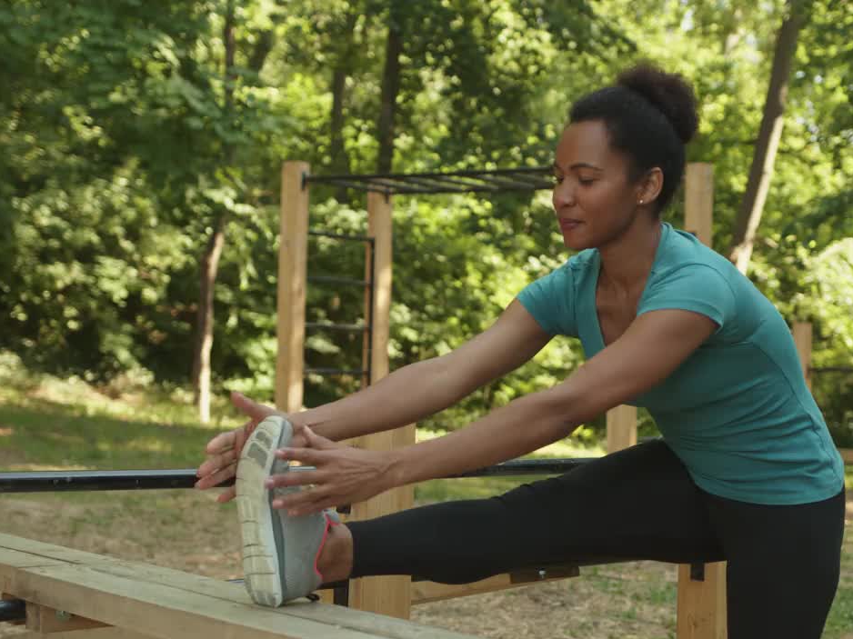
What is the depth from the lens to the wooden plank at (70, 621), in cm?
225.6
